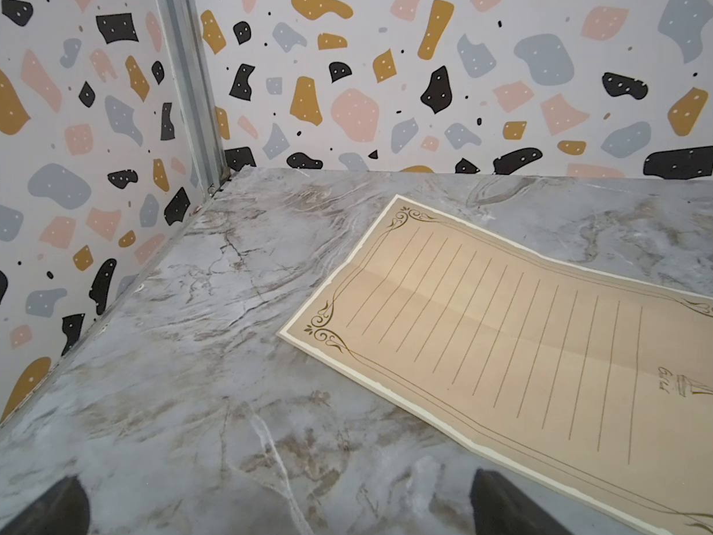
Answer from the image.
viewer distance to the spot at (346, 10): 42.8 cm
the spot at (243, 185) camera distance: 47.2 cm
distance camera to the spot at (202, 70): 46.2 cm
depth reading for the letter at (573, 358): 27.1 cm
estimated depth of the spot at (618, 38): 42.4 cm
